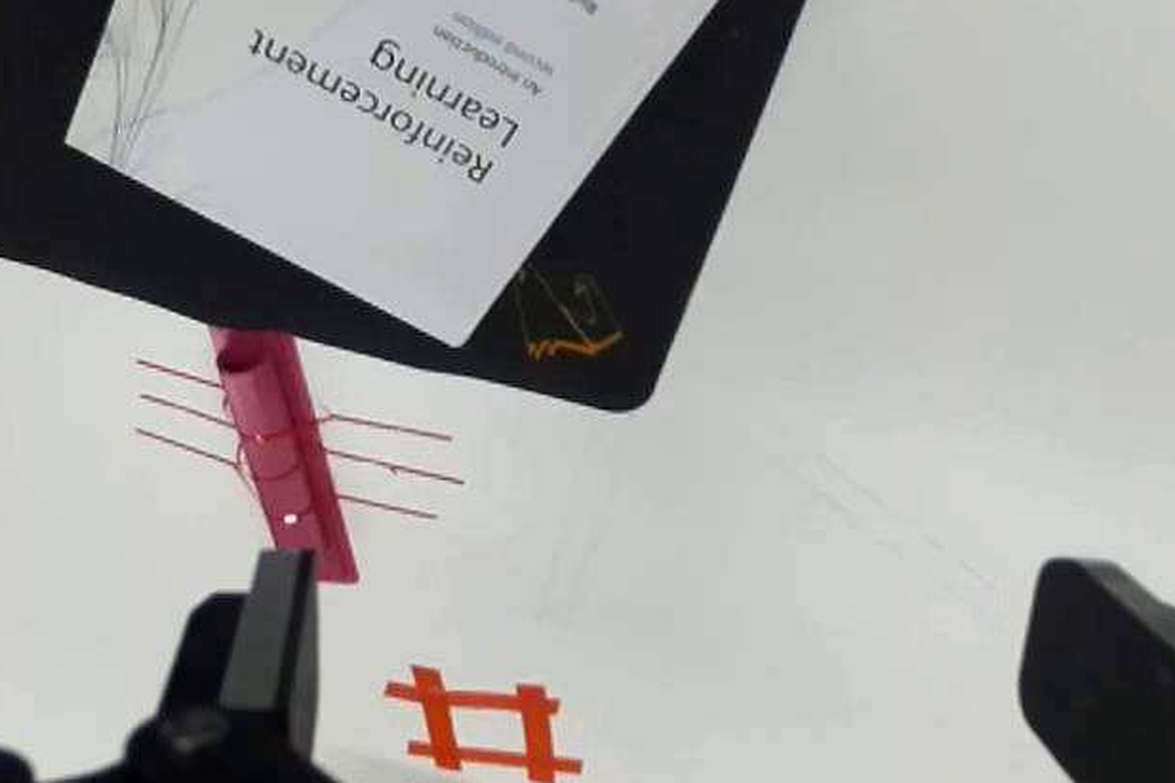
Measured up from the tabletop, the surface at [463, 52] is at 4.1 centimetres.
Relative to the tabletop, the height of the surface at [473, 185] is 4.2 centimetres.
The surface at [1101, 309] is 0.0 centimetres above the tabletop.
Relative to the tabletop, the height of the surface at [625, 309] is 0.0 centimetres.
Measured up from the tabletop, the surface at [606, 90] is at 4.1 centimetres.
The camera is 46.2 centimetres above the tabletop.
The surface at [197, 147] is 4.4 centimetres above the tabletop.
